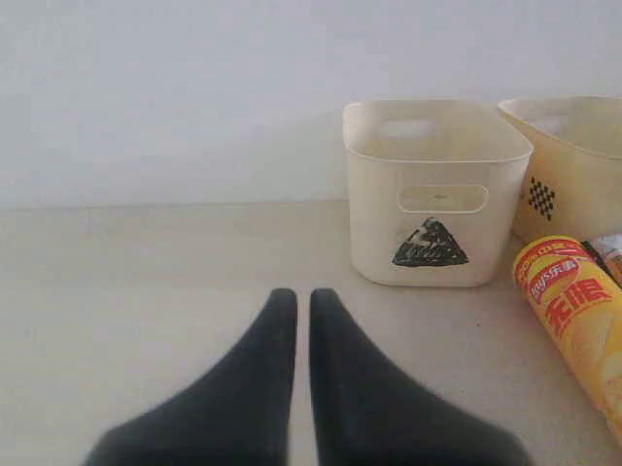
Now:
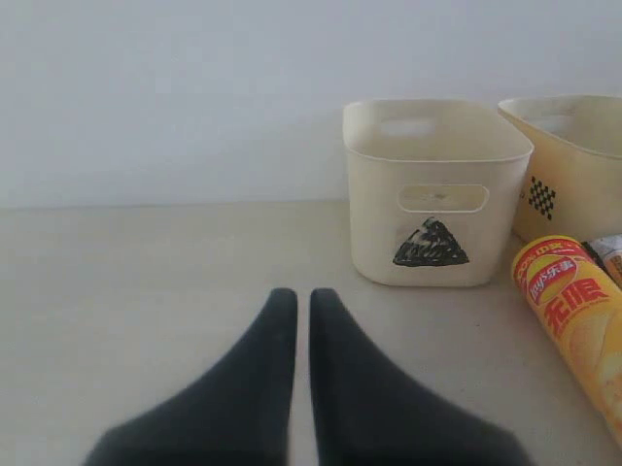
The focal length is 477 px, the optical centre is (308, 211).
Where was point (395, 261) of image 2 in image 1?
[394, 262]
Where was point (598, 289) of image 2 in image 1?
[600, 289]
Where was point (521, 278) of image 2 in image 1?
[522, 277]
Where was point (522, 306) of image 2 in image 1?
[522, 306]
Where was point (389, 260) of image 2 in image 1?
[388, 261]
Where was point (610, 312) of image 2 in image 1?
[611, 311]
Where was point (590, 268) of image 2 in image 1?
[592, 268]
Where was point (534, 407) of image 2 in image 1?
[535, 407]
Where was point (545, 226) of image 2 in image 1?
[545, 226]
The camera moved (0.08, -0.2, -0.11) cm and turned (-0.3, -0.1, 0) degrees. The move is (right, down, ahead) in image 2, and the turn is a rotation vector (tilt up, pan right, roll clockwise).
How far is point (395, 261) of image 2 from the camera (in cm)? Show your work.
In image 1: (394, 262)
Lens distortion: small
Without the rotation = (394, 262) rotated by (0.3, 0.1, 0) degrees = (395, 259)
Shift in y = 259 - 261 = -2 px, too small to triangulate
Estimated depth ≈ 47.7 cm
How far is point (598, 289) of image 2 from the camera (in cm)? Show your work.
In image 1: (600, 289)
Lens distortion: small
Without the rotation = (600, 289) rotated by (0.3, 0.1, 0) degrees = (601, 287)
Shift in x = 601 - 598 = 3 px, too small to triangulate
Estimated depth ≈ 36.8 cm
